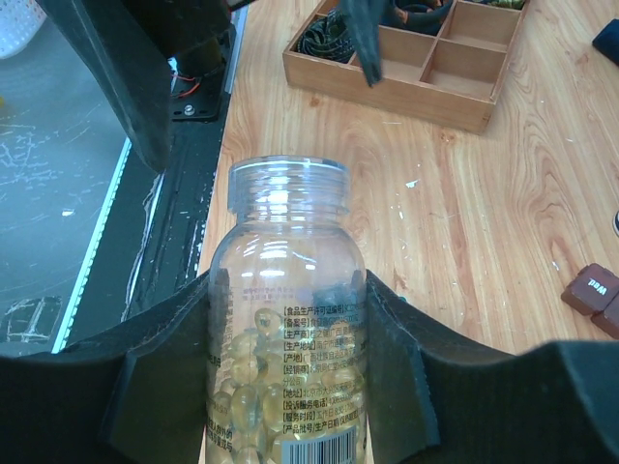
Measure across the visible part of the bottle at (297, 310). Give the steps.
Actual size ≈ 4.5 cm
Edge pixels: (211, 310), (365, 310)
Size in the image = 365 − 211 = 154 px
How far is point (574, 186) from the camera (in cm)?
39.6
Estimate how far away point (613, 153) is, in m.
0.411
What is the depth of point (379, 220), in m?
0.396
